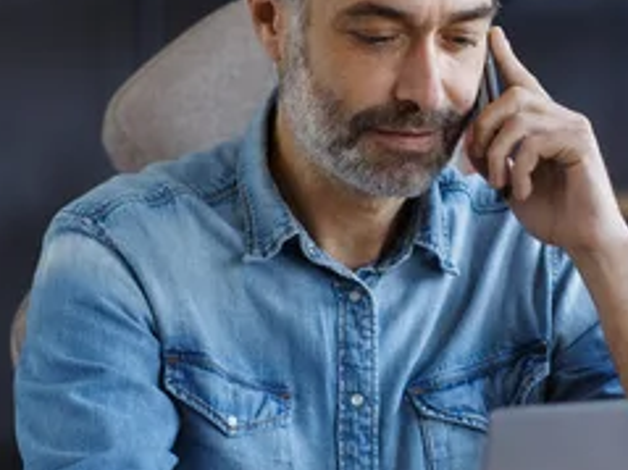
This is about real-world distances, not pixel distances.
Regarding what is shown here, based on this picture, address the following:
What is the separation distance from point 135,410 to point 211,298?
15 cm

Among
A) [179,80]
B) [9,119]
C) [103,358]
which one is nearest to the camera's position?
[103,358]

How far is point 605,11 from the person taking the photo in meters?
4.85

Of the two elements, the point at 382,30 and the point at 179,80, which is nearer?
the point at 382,30

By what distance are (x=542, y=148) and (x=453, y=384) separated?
21 centimetres

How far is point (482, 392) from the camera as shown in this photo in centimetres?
205

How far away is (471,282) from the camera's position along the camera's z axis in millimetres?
2083

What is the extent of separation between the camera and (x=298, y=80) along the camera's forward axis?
202 centimetres

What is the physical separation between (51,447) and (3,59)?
10.1ft

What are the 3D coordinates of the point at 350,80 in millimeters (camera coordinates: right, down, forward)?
(29, -123, 1961)

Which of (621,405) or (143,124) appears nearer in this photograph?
(621,405)

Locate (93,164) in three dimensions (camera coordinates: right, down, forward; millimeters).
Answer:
(-433, -139, 4857)

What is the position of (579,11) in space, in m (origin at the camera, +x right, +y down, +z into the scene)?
(0.52, -0.44, 4.86)

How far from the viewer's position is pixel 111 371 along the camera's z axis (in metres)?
1.87

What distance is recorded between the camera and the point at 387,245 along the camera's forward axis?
6.79ft

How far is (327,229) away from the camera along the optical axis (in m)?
2.05

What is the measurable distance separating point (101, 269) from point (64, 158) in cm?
295

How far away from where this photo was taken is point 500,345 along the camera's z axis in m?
2.07

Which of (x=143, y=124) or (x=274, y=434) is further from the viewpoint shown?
(x=143, y=124)

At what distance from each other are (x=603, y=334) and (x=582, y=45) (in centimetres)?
282

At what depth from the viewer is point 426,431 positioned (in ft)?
6.58

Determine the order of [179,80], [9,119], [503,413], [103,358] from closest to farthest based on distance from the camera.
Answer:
[503,413] → [103,358] → [179,80] → [9,119]
